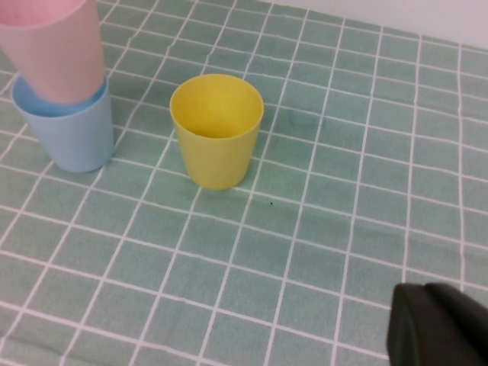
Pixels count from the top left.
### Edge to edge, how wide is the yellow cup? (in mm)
67 mm

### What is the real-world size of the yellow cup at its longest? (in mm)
105 mm

